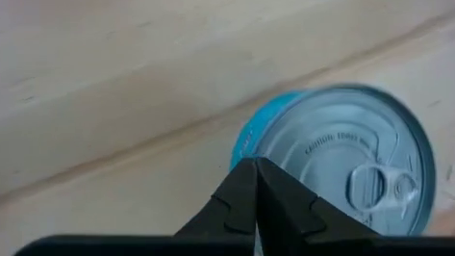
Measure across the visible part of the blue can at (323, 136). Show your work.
True size ≈ 8.3 cm
Endpoints: (259, 109), (435, 185)
Size in the image = sqrt((435 - 259)^2 + (185 - 109)^2) = 192 px
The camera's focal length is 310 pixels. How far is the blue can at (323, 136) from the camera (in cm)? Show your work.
Depth = focal length * true size / size in the image = 310 * 8.3 / 192 = 13.4 cm
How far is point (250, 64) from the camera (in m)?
0.148
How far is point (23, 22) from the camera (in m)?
0.128
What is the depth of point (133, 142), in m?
0.139
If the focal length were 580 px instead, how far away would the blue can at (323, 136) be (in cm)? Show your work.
Depth = focal length * true size / size in the image = 580 * 8.3 / 192 = 25.1 cm
